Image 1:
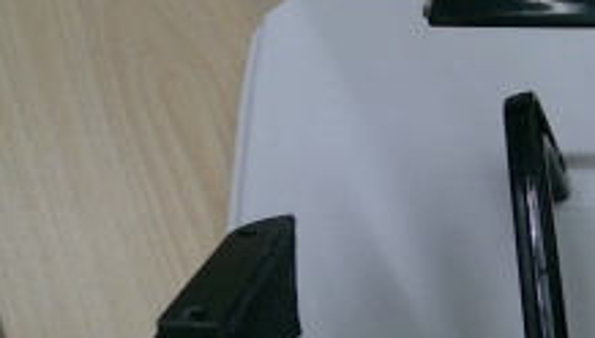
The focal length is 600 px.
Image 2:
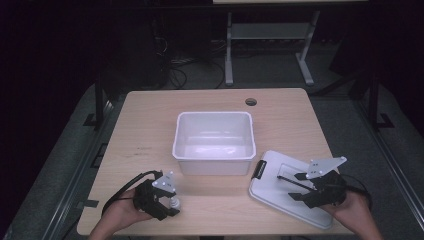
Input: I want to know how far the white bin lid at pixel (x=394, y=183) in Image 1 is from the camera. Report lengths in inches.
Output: 6.5 inches
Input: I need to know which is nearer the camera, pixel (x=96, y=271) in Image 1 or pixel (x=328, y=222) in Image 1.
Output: pixel (x=328, y=222) in Image 1
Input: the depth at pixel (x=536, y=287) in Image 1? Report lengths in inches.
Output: 4.4 inches
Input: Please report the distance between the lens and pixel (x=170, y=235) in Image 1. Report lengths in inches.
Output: 7.6 inches
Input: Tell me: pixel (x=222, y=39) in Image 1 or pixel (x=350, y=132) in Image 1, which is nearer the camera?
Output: pixel (x=350, y=132) in Image 1
